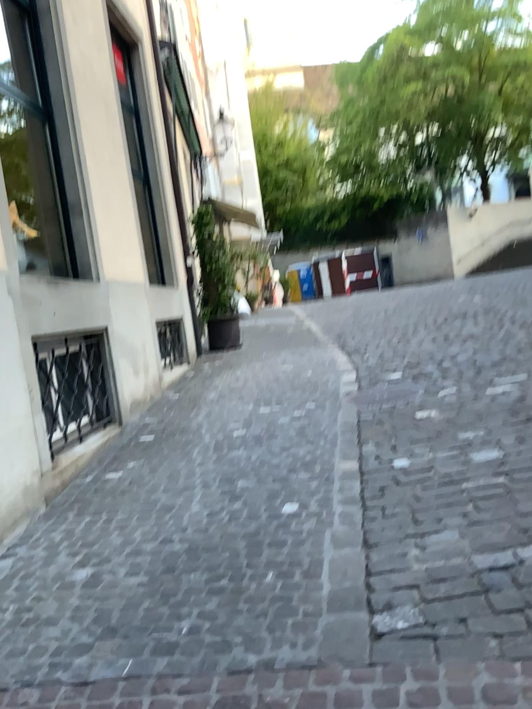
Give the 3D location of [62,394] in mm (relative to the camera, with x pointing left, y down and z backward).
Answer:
(1386, 273, -4781)

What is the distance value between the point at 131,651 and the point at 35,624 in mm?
520

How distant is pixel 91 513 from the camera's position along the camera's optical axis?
3.97m

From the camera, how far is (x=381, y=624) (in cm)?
239

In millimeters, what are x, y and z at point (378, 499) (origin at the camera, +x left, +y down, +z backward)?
(-560, 727, -3496)

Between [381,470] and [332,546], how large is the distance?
961mm

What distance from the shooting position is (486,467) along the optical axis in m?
3.70

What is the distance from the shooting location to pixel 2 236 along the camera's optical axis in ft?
13.1

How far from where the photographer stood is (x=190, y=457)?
4.80 m

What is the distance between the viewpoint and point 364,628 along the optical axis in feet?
7.85

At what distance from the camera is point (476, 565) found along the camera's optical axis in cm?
267

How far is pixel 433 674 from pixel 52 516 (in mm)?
2587

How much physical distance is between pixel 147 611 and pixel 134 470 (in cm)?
201

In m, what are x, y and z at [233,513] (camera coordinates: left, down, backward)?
(0.17, 0.82, -3.63)

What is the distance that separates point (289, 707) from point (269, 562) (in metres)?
0.95

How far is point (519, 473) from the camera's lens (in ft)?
11.6

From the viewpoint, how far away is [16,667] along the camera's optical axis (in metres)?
2.49
